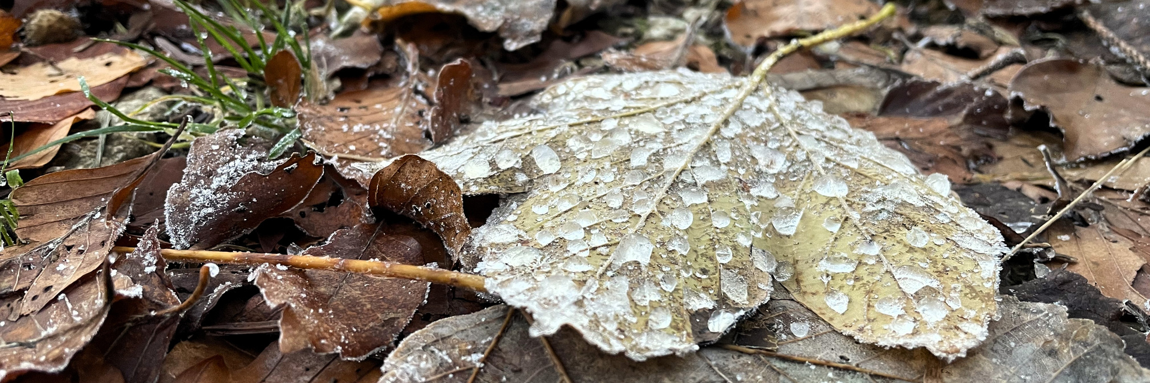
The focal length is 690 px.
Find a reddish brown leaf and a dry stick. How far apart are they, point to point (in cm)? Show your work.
Reddish brown leaf: at (345, 295), depth ≈ 10.6 cm
Dry stick: at (326, 264), depth ≈ 10.5 cm
Offset across the image ≈ 0.6 cm
Depth offset = 10.6 - 10.5 = 0.1 cm
Straight-line distance = √(offset across the image² + depth offset²) = √(0.6² + 0.1²) = 0.6 cm
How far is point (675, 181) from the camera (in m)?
0.12
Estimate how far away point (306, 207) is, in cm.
12.9
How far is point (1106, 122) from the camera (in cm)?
15.9
